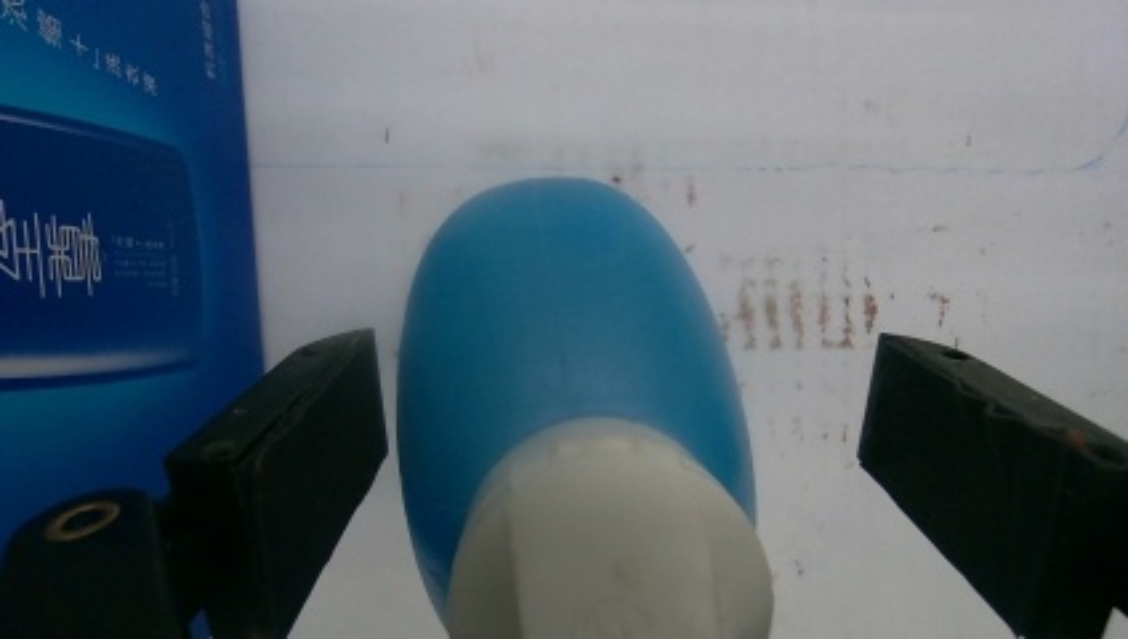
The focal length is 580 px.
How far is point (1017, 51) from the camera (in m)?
0.247
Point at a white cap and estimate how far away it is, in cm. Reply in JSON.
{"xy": [613, 552], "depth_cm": 5.2}
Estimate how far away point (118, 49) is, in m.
0.152
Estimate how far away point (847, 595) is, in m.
0.265
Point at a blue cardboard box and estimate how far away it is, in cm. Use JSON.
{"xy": [131, 342], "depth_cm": 15.4}
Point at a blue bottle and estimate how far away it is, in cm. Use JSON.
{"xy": [578, 456], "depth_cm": 5.9}
